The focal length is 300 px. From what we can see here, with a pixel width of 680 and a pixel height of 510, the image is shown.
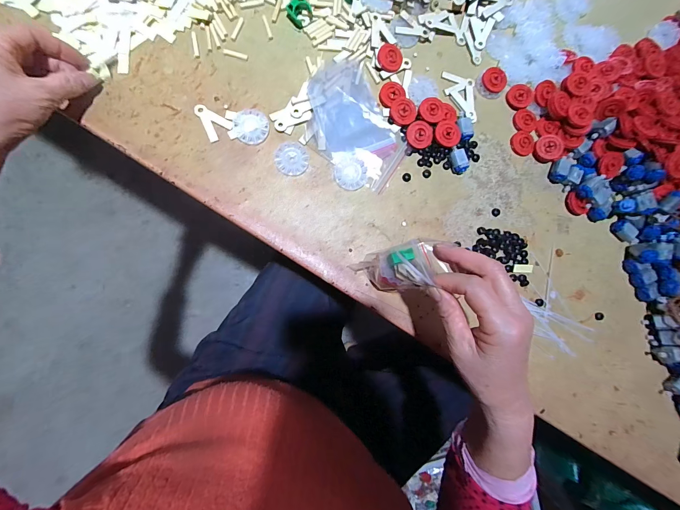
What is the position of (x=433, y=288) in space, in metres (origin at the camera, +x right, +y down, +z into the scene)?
(0.082, 0.030, 0.267)

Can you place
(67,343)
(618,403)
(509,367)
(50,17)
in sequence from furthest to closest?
(67,343), (618,403), (50,17), (509,367)

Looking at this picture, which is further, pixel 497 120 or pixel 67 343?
pixel 67 343

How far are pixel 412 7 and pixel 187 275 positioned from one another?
924 millimetres

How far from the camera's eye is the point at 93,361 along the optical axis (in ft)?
3.000

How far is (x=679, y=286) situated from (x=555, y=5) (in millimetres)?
414

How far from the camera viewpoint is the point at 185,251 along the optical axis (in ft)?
3.215

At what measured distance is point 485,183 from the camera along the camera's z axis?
0.388m

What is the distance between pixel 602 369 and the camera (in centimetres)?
38.8

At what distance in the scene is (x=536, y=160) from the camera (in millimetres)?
405

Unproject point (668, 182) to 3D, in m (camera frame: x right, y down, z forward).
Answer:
(0.413, -0.091, 0.379)

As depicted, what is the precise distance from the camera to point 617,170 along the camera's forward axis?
0.386m

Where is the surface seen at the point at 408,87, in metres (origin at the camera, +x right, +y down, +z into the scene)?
(0.087, -0.213, 0.383)

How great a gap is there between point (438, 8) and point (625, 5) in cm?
29.1

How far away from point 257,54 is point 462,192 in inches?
11.91

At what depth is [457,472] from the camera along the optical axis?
32.3 cm

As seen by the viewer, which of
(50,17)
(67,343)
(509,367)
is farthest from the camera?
(67,343)

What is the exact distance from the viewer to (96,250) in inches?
37.25

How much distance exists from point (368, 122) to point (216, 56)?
0.637ft

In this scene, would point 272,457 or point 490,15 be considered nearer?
point 272,457

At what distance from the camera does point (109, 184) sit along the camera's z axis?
3.197ft

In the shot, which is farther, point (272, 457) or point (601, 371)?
point (601, 371)
